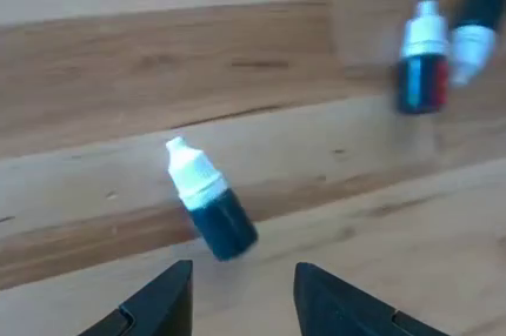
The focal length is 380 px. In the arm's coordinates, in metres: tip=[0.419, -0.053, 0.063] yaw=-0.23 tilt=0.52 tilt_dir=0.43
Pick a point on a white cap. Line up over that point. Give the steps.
White cap: at (198, 180)
Where the gripper would land: (190, 256)
Error right in the picture ≈ -0.003 m
Error up in the picture ≈ 0.030 m
Picture right, in the arm's axes = (cos(yaw), sin(yaw)) = (cos(-0.23), sin(-0.23)) = (0.974, -0.228)
Picture up, in the arm's axes = (-sin(yaw), cos(yaw)) = (0.228, 0.974)
Move = error right · picture right + error up · picture up = -0.003 · (0.974, -0.228) + 0.030 · (0.228, 0.974) = (0.004, 0.030) m
New position = tip + move = (0.419, -0.053) + (0.004, 0.030) = (0.423, -0.023) m
Distance to move = √(0.004² + 0.030²) = 0.030 m
Lined up to begin with (within 0.02 m)? 0.030 ≥ 0.02, so no
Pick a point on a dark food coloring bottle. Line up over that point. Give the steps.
Dark food coloring bottle: at (225, 224)
Where the gripper would land: (190, 256)
Error right in the picture ≈ 0.008 m
Error up in the picture ≈ 0.014 m
Picture right, in the arm's axes = (cos(yaw), sin(yaw)) = (cos(-0.23), sin(-0.23)) = (0.974, -0.228)
Picture up, in the arm's axes = (-sin(yaw), cos(yaw)) = (0.228, 0.974)
Move = error right · picture right + error up · picture up = 0.008 · (0.974, -0.228) + 0.014 · (0.228, 0.974) = (0.011, 0.012) m
New position = tip + move = (0.419, -0.053) + (0.011, 0.012) = (0.430, -0.041) m
Distance to move = √(0.011² + 0.012²) = 0.016 m
Lined up to begin with (within 0.02 m)? 0.016 < 0.02, so yes
